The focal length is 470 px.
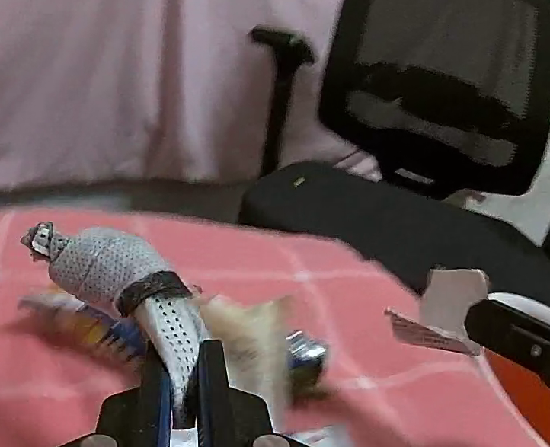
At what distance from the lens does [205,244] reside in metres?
0.353

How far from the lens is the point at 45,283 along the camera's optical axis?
26.1 centimetres

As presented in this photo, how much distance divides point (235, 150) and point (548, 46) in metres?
0.738

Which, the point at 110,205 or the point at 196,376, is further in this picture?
the point at 110,205

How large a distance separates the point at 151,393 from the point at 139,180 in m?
1.027

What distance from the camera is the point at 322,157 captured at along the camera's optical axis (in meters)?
1.170

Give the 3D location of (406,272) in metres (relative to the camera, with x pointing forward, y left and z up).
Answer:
(0.508, -0.149, -0.054)

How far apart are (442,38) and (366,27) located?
0.154 m

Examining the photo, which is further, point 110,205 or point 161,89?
point 110,205

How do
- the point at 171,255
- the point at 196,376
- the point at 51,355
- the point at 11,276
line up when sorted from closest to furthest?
the point at 196,376, the point at 51,355, the point at 11,276, the point at 171,255

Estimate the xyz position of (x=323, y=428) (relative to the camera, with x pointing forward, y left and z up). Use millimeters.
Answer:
(191, -24, -89)

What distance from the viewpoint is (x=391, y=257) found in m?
0.534

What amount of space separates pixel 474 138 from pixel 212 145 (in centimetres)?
57.0

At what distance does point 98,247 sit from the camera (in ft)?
0.404

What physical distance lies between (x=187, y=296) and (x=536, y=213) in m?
1.909

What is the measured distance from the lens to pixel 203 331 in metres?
0.118

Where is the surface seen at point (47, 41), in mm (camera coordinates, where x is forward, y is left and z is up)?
(851, 464, 395)

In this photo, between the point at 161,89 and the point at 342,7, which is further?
the point at 161,89

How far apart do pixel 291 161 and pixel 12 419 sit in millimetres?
1029

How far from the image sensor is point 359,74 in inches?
34.07

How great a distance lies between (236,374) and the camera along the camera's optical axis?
19.8 centimetres

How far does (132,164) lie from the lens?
1.020 meters

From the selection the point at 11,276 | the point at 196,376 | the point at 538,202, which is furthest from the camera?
the point at 538,202
